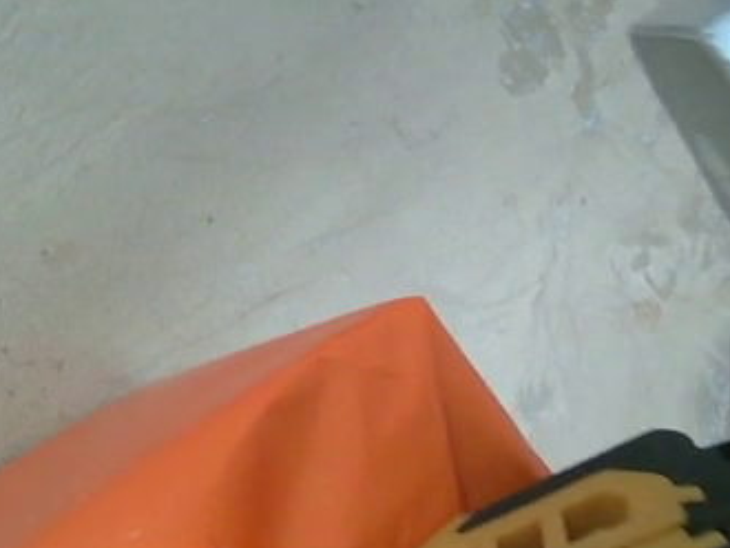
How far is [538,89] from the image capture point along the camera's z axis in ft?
1.463

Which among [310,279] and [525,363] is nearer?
[310,279]

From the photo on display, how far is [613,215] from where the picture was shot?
46.1cm

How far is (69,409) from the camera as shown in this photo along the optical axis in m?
0.267

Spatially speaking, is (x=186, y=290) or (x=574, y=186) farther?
(x=574, y=186)

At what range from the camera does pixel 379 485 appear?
0.142 m

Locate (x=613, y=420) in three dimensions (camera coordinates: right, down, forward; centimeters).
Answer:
(12.3, 7.3, 42.4)

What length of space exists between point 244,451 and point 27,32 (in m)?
0.209

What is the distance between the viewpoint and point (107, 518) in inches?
4.79

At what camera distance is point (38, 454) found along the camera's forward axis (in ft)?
0.724

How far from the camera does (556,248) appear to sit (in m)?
0.426

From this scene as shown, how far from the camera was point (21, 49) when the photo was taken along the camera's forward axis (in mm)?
288

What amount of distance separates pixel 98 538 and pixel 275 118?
0.800 feet

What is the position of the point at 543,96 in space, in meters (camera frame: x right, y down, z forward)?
(0.089, -0.088, 0.446)

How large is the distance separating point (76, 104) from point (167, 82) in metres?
0.036

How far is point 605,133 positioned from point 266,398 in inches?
14.69

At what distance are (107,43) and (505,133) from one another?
0.637 feet

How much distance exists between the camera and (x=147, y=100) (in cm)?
31.1

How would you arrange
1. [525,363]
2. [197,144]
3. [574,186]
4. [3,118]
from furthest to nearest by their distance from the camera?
[574,186] → [525,363] → [197,144] → [3,118]

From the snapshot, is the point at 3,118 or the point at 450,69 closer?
the point at 3,118

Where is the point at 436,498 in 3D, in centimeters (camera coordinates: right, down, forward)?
(1.2, 3.9, 14.7)

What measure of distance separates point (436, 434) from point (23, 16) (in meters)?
0.218

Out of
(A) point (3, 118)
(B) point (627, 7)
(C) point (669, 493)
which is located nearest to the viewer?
(C) point (669, 493)
